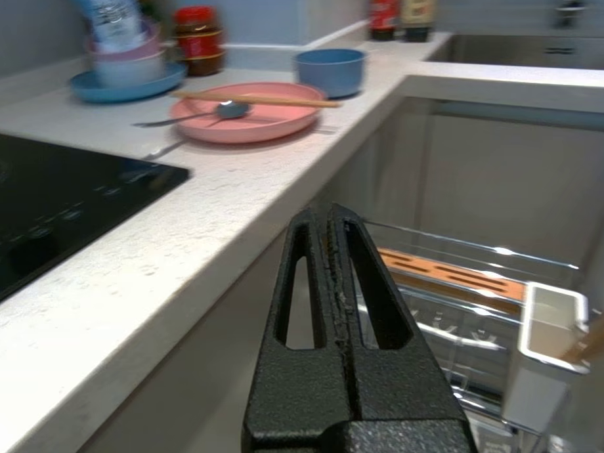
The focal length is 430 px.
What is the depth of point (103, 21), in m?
0.627
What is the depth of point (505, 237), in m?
0.833
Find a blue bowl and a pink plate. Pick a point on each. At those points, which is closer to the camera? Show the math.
Blue bowl: at (329, 67), depth: about 59.5 cm
Pink plate: at (247, 129), depth: about 46.2 cm
Comparison: 46.2 < 59.5
Answer: pink plate
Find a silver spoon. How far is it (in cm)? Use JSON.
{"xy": [230, 109], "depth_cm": 54.6}
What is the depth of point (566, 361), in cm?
54.4
